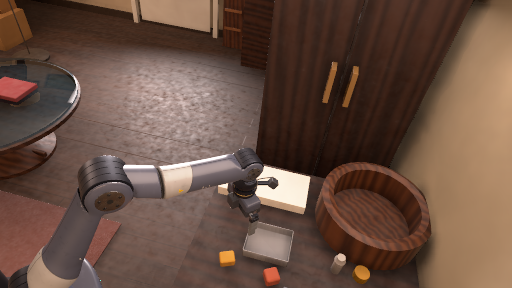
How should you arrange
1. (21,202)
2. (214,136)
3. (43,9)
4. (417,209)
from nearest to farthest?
(417,209), (21,202), (214,136), (43,9)

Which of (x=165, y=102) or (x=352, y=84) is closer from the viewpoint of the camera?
(x=352, y=84)

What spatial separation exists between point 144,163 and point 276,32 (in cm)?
170.0

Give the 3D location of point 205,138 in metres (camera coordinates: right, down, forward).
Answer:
(-0.430, -0.047, 2.824)

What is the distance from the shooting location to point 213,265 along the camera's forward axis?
41.48 inches

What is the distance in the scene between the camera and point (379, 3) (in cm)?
109.7

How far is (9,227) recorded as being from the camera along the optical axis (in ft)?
6.657

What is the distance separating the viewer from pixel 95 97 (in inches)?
122.52

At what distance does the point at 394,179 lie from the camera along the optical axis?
1.237 metres

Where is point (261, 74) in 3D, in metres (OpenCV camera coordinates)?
(0.061, -0.777, 3.710)

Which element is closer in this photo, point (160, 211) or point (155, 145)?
point (160, 211)

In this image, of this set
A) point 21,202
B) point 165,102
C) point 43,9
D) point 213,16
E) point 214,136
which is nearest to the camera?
point 21,202

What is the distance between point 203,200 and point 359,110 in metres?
1.361

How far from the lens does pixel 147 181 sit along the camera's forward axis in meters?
0.698

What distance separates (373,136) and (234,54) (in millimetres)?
2880

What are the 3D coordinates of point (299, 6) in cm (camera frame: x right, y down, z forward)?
(15.2, -48.2, 116.3)

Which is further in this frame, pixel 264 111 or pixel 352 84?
pixel 264 111

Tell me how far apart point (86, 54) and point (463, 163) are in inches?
150.79

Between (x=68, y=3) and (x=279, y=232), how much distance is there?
190.46 inches

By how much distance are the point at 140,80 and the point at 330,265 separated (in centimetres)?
290.7

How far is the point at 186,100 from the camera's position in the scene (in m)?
3.210

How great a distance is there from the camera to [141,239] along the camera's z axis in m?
2.067

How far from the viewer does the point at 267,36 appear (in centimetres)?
351.8
